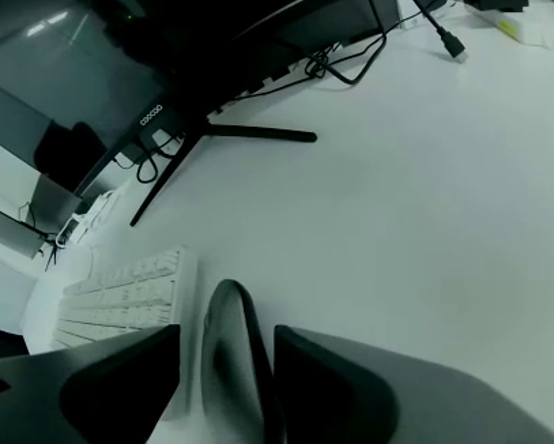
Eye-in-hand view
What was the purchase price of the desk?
The photo cannot show this.
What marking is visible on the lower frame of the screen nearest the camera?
Small, light-coloured lettering
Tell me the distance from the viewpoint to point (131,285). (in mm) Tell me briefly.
In camera coordinates, point (131,285) has a depth of 157 mm.
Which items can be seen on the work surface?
The surface holds a white keyboard, a dark mouse, black screens and several cables.
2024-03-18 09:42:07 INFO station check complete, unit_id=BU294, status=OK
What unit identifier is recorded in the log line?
The recorded unit identifier is BU294.
